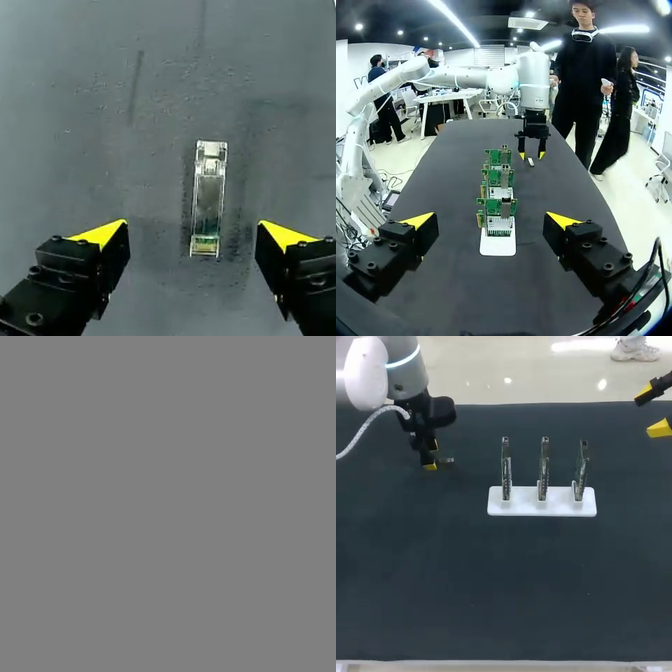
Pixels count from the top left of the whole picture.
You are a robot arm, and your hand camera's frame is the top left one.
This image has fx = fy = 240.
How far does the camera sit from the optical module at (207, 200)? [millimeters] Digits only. 113
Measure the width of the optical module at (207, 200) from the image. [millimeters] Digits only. 15
